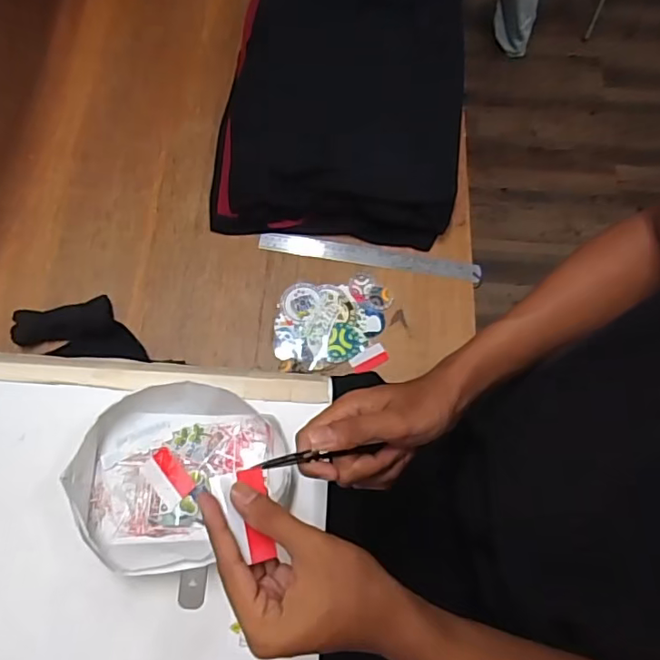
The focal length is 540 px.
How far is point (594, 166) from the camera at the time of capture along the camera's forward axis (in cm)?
177.5

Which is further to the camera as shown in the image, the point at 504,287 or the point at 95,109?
the point at 504,287

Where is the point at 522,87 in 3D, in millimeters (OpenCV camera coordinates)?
(668, -840, 1859)

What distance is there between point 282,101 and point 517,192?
1102 mm

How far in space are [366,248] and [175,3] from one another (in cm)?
56.5

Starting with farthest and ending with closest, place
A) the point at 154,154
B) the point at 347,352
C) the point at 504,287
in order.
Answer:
the point at 504,287 → the point at 154,154 → the point at 347,352

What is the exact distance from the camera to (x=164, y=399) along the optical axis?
0.529 metres

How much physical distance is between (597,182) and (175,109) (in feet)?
4.733

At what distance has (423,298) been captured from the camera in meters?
0.777

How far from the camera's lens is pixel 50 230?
79.5 cm

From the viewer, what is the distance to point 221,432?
54.4 centimetres

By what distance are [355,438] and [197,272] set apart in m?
0.468

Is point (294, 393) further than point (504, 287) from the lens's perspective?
No

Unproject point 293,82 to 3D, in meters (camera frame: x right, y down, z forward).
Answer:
(-0.058, -0.401, 0.871)

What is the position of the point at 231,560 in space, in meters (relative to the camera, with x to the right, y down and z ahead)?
(-0.061, 0.142, 0.336)

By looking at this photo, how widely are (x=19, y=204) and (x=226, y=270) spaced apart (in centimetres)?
33.2

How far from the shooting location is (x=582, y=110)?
1849 millimetres

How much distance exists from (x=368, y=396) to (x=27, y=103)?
2.647ft

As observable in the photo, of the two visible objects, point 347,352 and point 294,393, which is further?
point 347,352

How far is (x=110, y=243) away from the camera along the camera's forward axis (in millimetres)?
785

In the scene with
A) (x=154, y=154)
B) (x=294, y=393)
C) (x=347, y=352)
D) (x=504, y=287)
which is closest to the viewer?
(x=294, y=393)

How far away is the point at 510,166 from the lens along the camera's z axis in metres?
1.761

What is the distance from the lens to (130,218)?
0.799 metres
